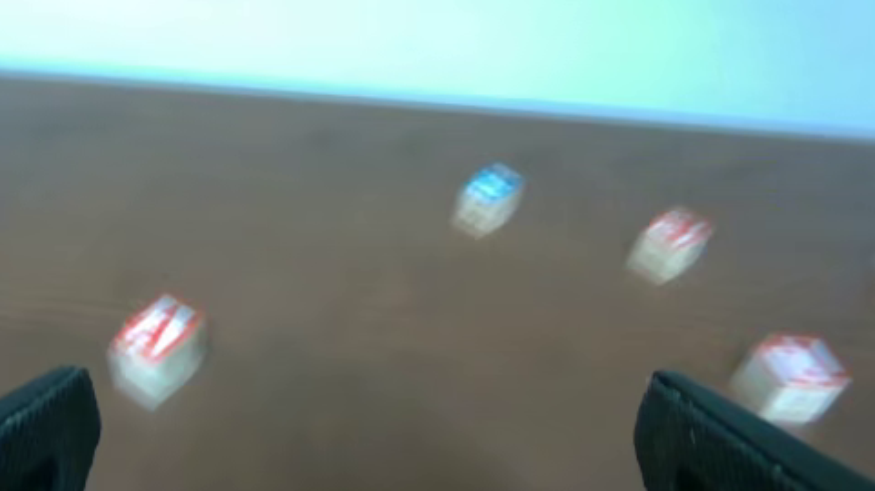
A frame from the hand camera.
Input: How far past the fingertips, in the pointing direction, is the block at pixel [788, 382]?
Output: 16.2 cm.
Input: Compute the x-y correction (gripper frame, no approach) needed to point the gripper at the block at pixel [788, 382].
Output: 22.4 cm to the right / 15.4 cm down.
